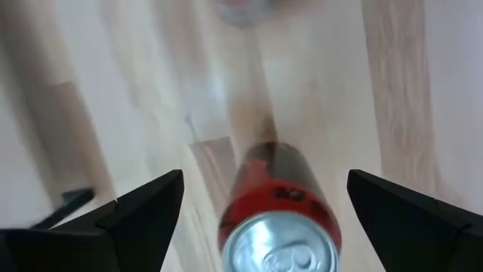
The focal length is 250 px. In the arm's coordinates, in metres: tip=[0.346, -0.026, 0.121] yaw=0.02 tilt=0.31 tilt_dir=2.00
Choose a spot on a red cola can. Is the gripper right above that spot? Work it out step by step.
Red cola can: pixel (279, 230)
Going straight down, the gripper lands at: (271, 154)
Offset right in the picture ≈ 0.006 m
Offset up in the picture ≈ -0.018 m
Picture right, in the arm's axes = (cos(yaw), sin(yaw)) = (cos(0.02), sin(0.02)) = (1.000, 0.020)
Picture up, in the arm's axes = (-sin(yaw), cos(yaw)) = (-0.020, 1.000)
Move = offset right * picture right + offset up * picture up = 0.006 * (1.000, 0.020) + (-0.018) * (-0.020, 1.000) = (0.006, -0.018) m
Goal = tip + move = (0.346, -0.026) + (0.006, -0.018) = (0.352, -0.044) m
Distance to move = sqrt(0.006^2 + (-0.018)^2) = 0.019 m
Lined up (within 0.02 m)? 0.019 < 0.02, so yes
